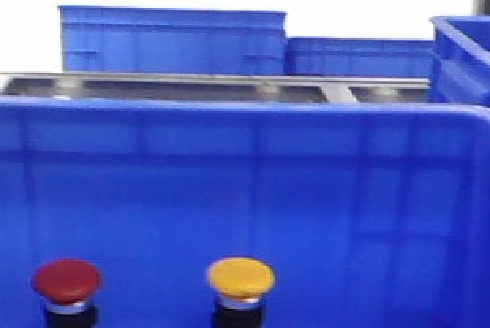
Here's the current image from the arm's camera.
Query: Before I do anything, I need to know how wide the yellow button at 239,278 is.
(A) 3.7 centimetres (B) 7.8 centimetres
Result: A
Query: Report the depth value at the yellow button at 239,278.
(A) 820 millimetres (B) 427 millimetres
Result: B
